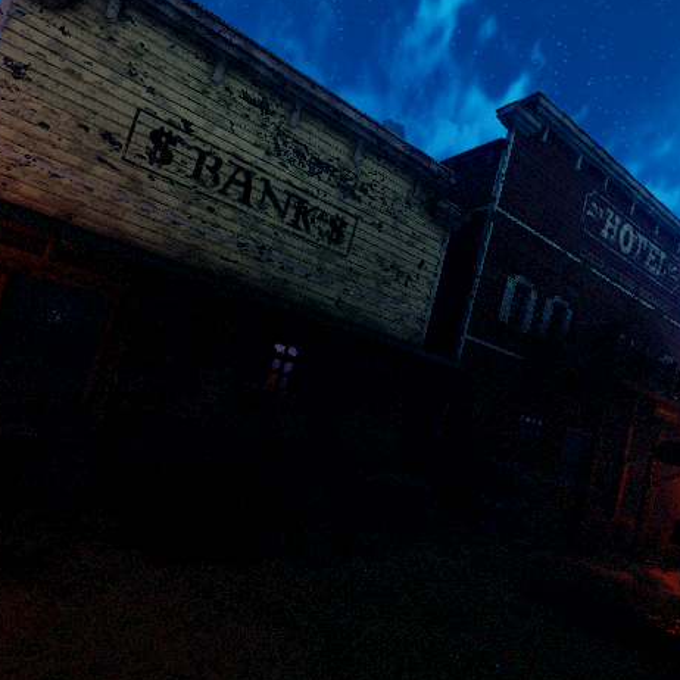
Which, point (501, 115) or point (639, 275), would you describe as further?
point (639, 275)

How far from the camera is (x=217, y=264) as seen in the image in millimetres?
9917

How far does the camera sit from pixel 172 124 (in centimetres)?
939

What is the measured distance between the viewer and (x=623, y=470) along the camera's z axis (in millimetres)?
13146

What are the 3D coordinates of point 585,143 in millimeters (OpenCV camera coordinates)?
(8343, -6662, 15370)

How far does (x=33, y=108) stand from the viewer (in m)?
8.37

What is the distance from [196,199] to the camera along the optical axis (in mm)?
9683

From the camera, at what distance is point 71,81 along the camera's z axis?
860 cm

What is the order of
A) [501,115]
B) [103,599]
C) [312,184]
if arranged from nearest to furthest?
[103,599], [312,184], [501,115]

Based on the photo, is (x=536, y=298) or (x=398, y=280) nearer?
(x=398, y=280)

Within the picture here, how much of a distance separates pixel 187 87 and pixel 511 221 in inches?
378

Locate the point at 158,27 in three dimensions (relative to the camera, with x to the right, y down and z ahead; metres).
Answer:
(-3.35, -5.85, 9.19)

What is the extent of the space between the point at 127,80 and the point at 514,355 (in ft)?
39.9

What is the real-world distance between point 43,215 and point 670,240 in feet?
71.9

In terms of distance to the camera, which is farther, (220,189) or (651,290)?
(651,290)

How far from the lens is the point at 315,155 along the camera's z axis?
10.8 m

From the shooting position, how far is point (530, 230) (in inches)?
577

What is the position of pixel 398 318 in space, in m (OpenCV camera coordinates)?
(1.56, -0.56, 12.20)

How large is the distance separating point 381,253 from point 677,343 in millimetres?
16229

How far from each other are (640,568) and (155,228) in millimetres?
14186

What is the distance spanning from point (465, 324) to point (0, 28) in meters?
11.5

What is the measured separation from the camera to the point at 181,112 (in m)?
9.47

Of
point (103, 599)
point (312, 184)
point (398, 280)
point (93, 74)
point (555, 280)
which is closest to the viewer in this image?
point (103, 599)
